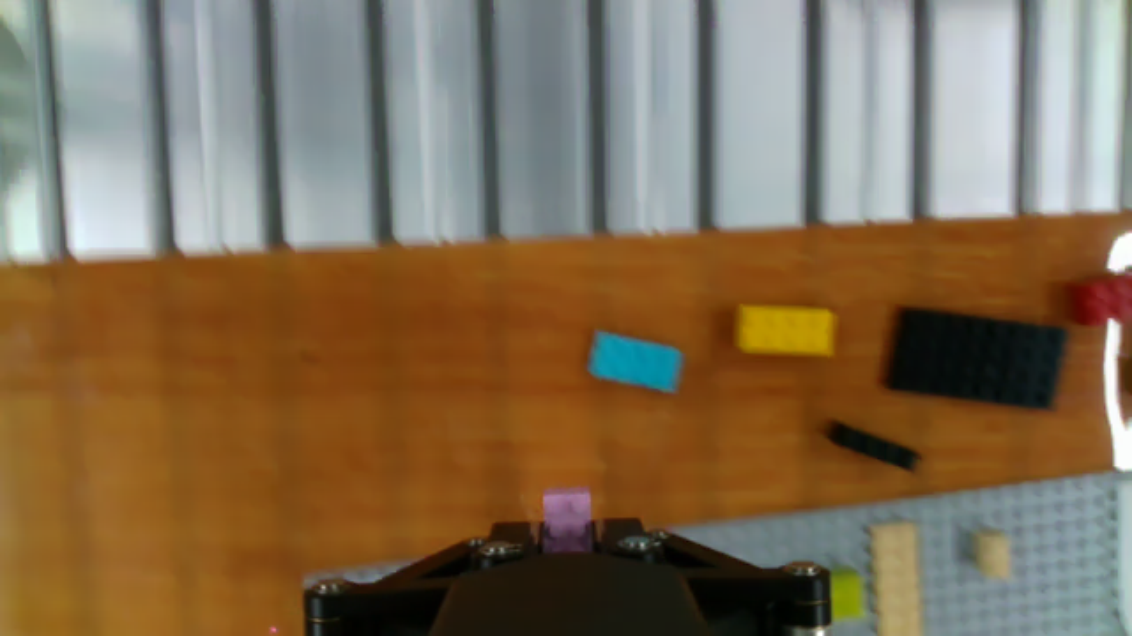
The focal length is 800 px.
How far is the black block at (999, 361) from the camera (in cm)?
30.5
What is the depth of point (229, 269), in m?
0.298
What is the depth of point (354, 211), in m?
0.298
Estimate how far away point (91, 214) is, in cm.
29.6
